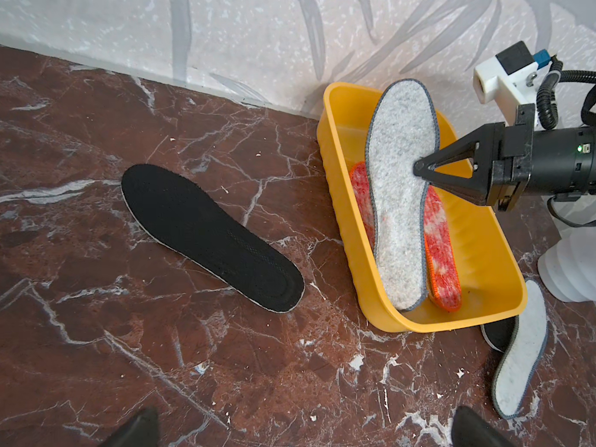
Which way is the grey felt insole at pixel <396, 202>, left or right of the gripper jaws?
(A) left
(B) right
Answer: B
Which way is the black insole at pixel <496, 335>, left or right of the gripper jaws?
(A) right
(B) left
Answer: A
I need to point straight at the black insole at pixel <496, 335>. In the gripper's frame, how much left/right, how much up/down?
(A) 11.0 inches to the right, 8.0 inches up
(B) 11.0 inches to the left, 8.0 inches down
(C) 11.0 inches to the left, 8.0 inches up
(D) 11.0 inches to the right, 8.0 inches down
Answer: D
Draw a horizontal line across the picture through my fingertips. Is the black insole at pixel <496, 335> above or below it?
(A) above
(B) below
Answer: A
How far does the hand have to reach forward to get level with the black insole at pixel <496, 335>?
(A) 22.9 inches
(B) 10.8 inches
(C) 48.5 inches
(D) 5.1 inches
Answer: B
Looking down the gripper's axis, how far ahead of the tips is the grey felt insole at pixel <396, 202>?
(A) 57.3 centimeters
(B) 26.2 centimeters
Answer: B
